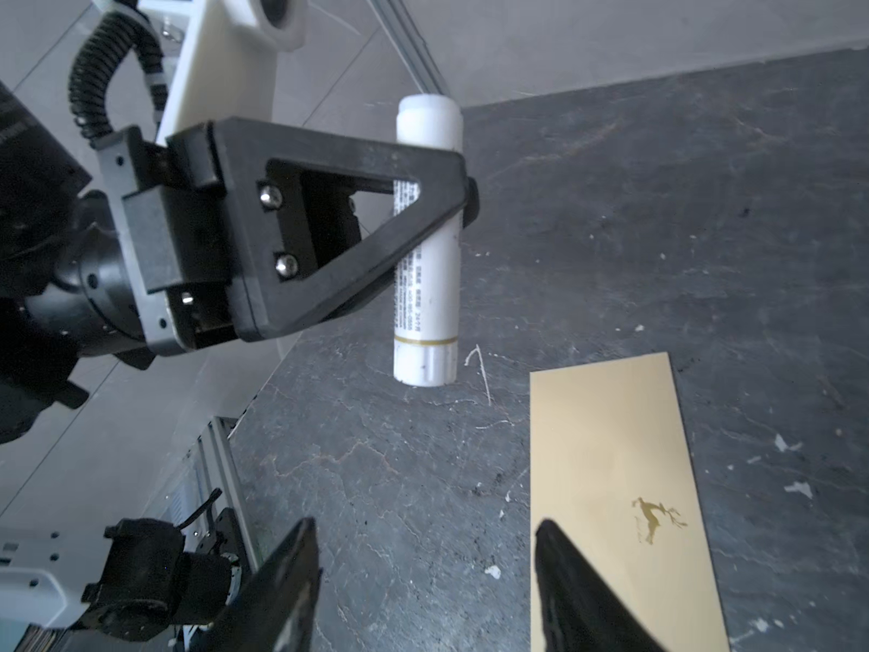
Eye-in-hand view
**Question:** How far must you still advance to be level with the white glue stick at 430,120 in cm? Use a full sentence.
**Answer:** Looking down the gripper's axis, the fingertips are behind the white glue stick at 430,120 by 7.4 cm.

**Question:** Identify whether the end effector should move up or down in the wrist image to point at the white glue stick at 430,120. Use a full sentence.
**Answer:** In the camera picture, the jaws need to travel toward the white glue stick at 430,120 by going up.

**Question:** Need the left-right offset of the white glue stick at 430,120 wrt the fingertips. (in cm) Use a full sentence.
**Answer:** I need to move sideways to line up with the white glue stick at 430,120, and the move is 0.3 cm right.

